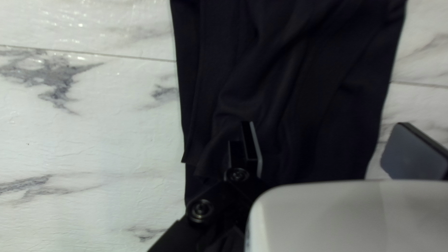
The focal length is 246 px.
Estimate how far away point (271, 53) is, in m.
0.160
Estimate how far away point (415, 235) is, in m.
0.063
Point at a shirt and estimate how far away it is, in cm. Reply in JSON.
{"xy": [298, 84], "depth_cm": 19.0}
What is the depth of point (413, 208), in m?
0.070
